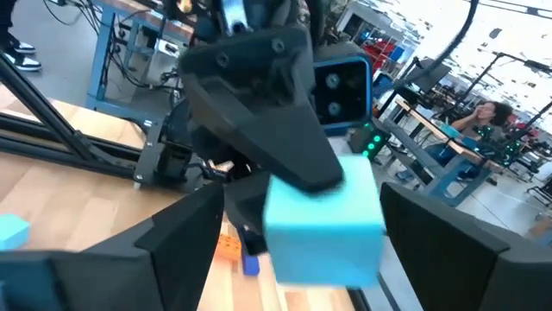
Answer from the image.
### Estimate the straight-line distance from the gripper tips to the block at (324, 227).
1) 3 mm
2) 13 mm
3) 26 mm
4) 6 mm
3

